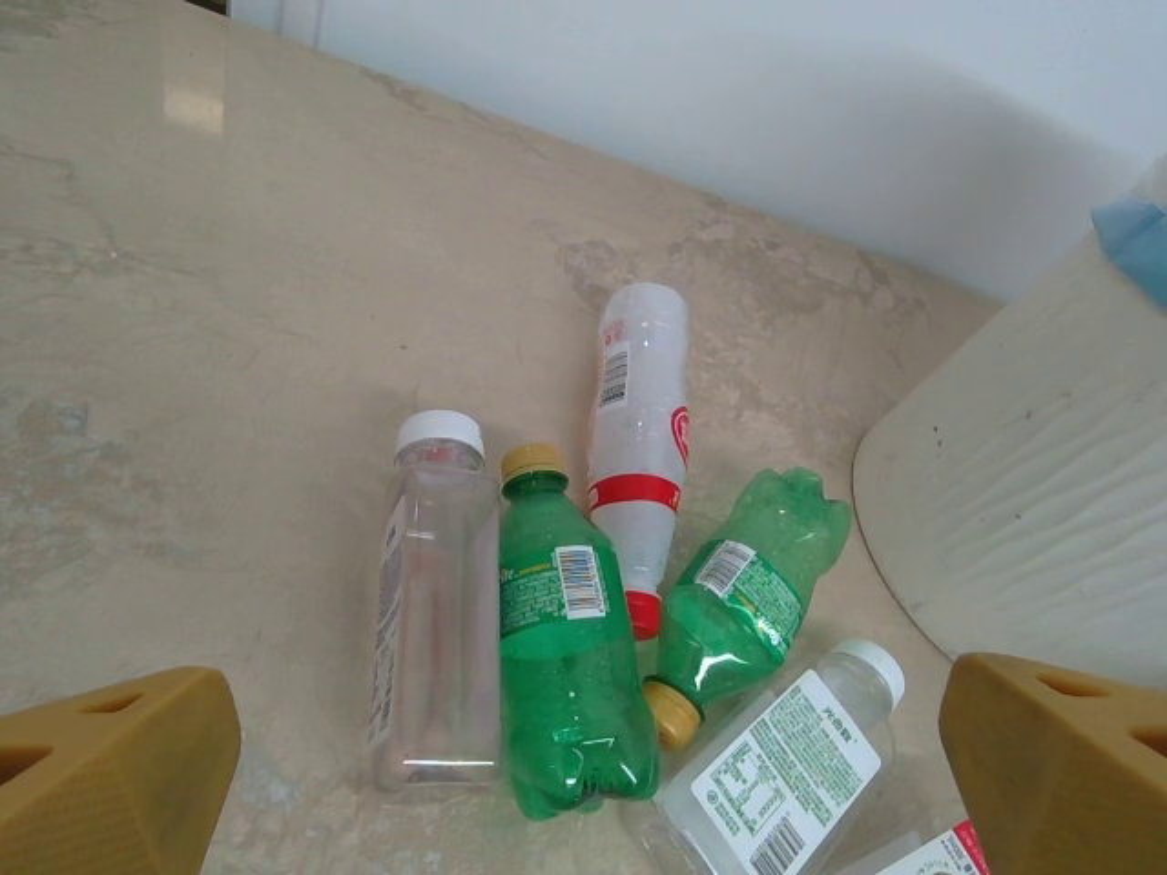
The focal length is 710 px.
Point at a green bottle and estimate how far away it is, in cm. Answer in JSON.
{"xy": [577, 719], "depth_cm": 27.0}
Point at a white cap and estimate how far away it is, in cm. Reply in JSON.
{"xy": [431, 423], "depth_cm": 32.1}
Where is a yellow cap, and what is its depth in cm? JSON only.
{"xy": [675, 711], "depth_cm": 30.9}
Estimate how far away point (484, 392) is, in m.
0.41
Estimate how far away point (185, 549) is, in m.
0.30
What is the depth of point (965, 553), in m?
0.38
